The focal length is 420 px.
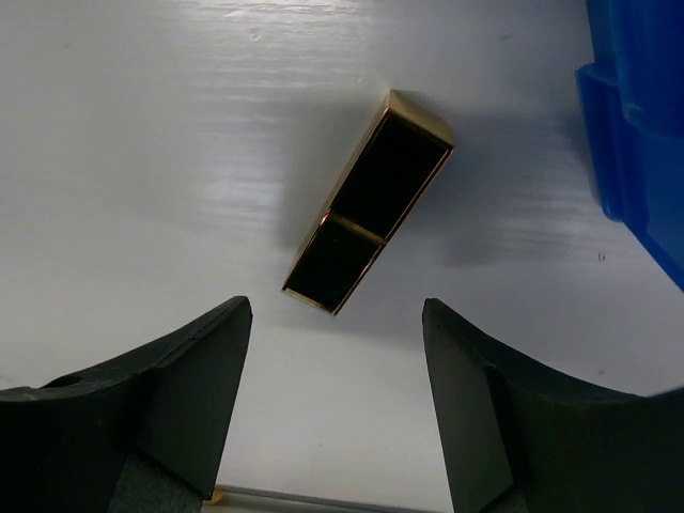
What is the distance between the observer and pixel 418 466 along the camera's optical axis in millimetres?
236

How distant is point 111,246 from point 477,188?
0.490 ft

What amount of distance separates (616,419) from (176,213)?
0.516 feet

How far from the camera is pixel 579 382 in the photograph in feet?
0.252

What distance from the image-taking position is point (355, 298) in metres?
0.177

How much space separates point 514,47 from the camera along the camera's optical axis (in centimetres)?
12.1

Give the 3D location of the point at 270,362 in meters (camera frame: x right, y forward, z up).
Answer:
(-0.039, 0.203, -0.053)

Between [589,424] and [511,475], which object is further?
[511,475]

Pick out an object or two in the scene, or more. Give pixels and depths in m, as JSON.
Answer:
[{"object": "black-gold case", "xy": [369, 217], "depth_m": 0.132}]

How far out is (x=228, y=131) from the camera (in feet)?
0.472

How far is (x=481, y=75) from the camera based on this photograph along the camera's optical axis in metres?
0.126

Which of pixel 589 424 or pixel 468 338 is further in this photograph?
pixel 468 338

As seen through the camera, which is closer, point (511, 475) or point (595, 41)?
point (511, 475)

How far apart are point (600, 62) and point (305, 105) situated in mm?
87

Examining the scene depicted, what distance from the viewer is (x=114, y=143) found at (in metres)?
0.151

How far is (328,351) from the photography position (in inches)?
7.66

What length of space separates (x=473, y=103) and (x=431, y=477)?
0.682 feet

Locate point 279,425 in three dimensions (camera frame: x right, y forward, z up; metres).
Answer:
(-0.040, 0.230, -0.095)
